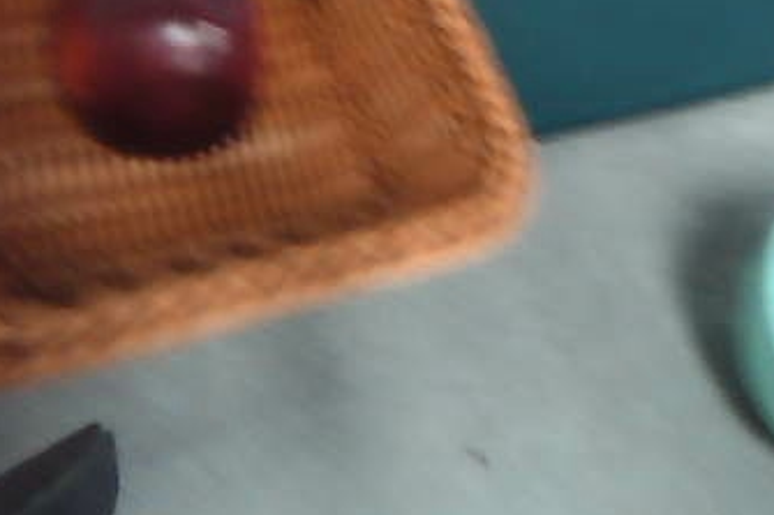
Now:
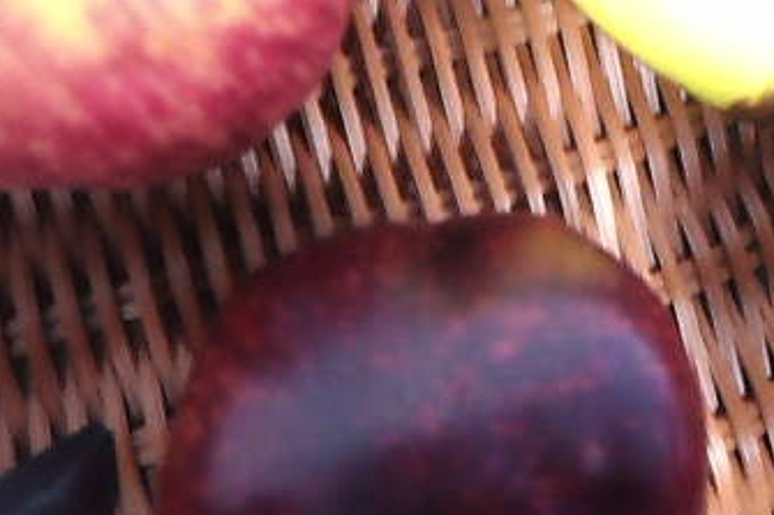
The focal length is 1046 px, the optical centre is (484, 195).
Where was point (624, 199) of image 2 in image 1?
hidden
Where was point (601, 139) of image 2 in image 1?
out of view
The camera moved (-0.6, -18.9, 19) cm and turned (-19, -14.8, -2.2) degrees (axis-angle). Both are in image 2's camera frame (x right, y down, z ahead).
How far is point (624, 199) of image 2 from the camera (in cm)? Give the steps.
Same point in image 1: hidden, so can't triangulate
Depth by eye ≈ 16.2 cm
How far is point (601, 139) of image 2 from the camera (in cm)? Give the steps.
Same point in image 1: out of view, so can't triangulate
Depth by eye ≈ 16.2 cm
